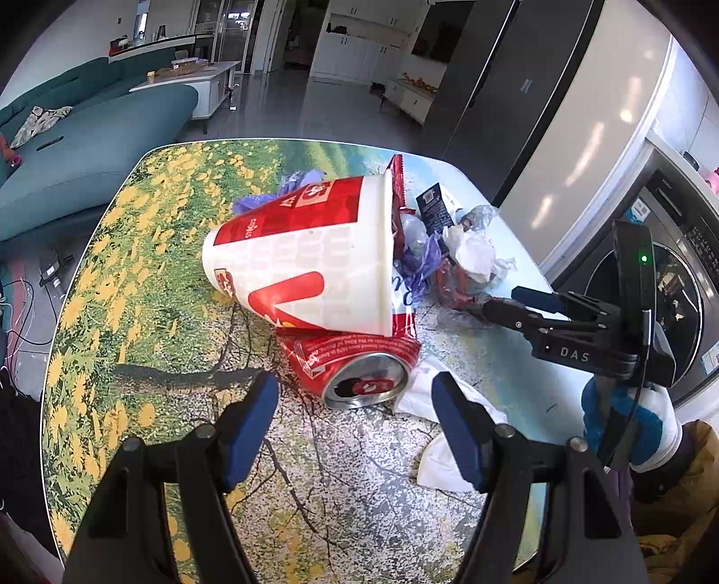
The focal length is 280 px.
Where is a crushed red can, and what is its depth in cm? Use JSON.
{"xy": [353, 369], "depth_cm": 13.8}
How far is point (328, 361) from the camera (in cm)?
13.8
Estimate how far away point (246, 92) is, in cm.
212.5
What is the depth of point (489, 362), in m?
0.219
